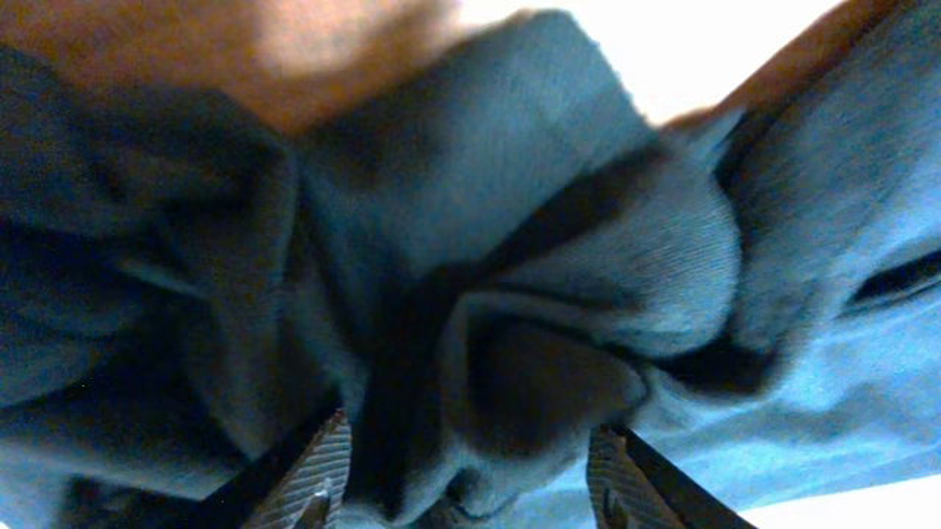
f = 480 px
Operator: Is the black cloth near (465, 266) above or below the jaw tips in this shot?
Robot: above
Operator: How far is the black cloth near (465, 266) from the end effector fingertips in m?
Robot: 0.041
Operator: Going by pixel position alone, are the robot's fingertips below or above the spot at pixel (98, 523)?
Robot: above
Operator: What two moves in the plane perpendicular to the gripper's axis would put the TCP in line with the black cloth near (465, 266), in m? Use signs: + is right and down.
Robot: [-0.001, -0.020]
